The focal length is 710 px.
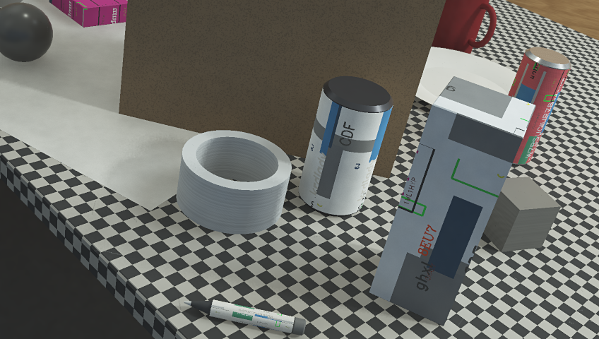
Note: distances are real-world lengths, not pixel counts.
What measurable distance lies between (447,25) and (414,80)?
44.7cm

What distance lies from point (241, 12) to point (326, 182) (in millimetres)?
187

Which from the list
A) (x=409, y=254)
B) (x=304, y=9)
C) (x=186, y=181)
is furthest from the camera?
(x=304, y=9)

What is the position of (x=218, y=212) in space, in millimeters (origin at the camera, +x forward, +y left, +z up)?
(623, 70, -37)

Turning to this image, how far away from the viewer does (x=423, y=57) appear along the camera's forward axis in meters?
0.698

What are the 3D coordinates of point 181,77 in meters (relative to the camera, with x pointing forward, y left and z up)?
(0.740, 0.122, 0.095)

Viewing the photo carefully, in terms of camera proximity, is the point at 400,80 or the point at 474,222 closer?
the point at 474,222

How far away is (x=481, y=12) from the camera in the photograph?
111.0cm

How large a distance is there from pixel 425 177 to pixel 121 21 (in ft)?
1.946

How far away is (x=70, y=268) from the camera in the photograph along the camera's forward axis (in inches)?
67.33

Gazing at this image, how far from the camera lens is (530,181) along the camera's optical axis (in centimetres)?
72.1

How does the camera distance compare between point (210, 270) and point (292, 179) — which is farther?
point (292, 179)

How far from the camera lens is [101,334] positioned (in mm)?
1557

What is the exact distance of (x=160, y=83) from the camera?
2.451 ft

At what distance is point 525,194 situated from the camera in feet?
2.284

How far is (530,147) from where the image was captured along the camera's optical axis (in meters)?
0.842

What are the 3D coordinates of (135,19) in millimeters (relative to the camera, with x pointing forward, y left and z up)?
(714, 164, 150)

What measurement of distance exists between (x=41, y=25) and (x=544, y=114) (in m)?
0.578

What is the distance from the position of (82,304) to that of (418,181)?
126.0 cm

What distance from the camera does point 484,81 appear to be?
3.464 ft

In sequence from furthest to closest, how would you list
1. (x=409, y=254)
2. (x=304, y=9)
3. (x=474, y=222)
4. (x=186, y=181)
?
(x=304, y=9), (x=186, y=181), (x=409, y=254), (x=474, y=222)

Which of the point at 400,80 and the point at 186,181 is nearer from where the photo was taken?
the point at 186,181

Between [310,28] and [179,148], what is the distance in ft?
0.597
